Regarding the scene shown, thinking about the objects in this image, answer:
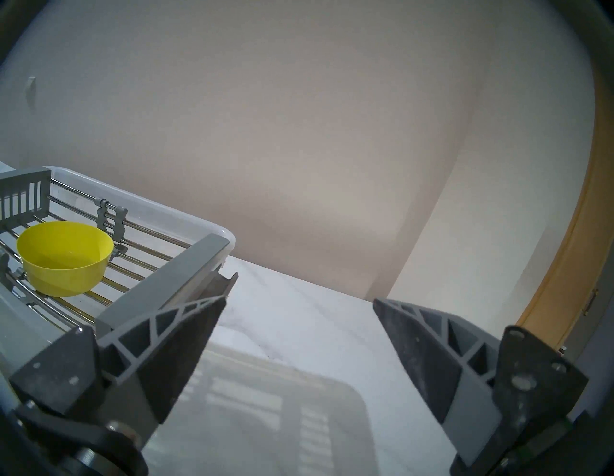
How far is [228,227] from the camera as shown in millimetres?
1055

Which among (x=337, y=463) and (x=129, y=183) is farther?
(x=129, y=183)

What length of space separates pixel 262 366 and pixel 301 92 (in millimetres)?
947

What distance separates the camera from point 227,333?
0.480 metres

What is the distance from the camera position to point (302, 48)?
83.4 centimetres

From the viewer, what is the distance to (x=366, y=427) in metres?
0.372

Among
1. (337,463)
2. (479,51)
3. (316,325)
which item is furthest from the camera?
(479,51)

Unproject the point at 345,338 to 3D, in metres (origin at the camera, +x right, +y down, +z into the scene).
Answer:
(0.113, 0.276, 0.606)

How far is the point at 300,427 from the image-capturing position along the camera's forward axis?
0.340 m

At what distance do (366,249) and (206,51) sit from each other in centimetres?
109.9

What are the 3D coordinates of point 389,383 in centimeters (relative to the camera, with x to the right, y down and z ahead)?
(19.8, 34.1, 49.7)

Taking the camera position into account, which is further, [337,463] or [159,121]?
[159,121]

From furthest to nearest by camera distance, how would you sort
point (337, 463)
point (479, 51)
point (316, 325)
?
point (479, 51) > point (316, 325) > point (337, 463)

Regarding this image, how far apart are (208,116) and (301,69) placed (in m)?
0.416

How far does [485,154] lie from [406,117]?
1.171 ft

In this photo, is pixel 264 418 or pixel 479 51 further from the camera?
pixel 479 51

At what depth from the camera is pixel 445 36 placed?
2.677 ft

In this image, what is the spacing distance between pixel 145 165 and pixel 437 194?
1334 millimetres

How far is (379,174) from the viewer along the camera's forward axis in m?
1.012

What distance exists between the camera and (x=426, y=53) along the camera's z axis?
84.7cm

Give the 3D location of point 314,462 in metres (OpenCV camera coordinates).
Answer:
(0.016, 0.335, 0.289)

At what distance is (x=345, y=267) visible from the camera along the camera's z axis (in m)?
1.143

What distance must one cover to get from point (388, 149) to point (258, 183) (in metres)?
0.580
